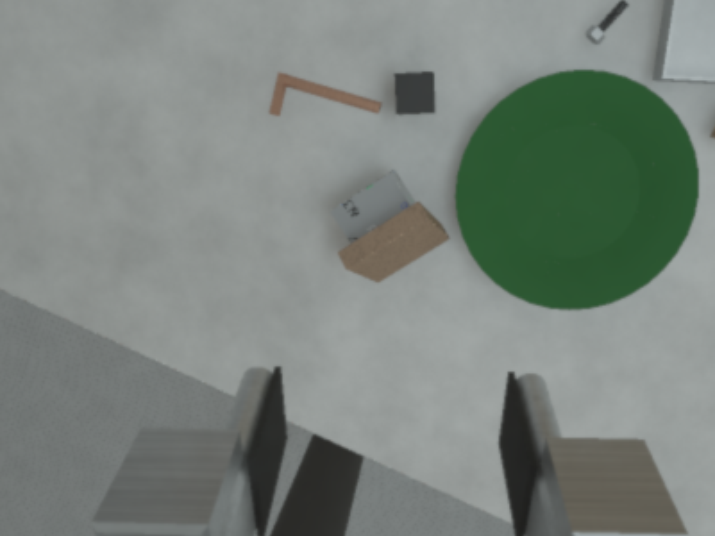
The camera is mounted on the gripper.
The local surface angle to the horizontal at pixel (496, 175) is 22 deg.
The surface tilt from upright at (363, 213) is 90 deg.
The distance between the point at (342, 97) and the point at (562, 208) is 8.0 in.
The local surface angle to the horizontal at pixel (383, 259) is 64 deg.
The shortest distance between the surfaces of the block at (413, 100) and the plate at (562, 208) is 1.3 in.
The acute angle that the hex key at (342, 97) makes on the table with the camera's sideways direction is 15 deg.
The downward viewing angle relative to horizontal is 75 deg.
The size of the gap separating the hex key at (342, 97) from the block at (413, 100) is 0.5 in.
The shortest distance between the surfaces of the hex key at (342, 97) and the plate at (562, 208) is 3.0 in.
